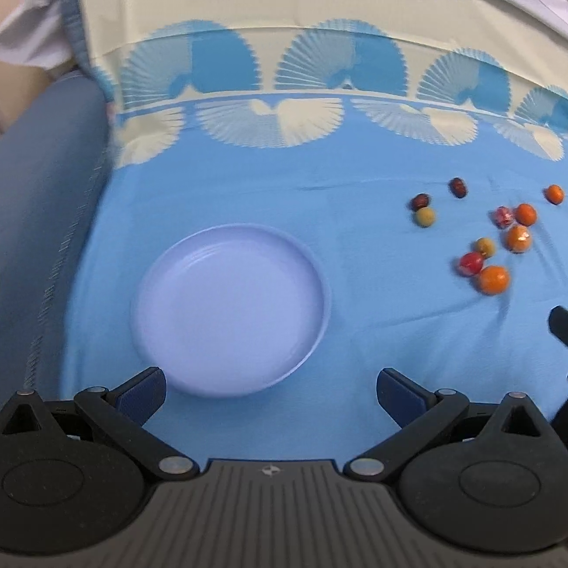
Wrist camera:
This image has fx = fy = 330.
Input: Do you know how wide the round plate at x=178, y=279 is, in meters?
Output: 0.196 meters
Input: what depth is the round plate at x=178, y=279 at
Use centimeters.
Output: 35.4 centimeters
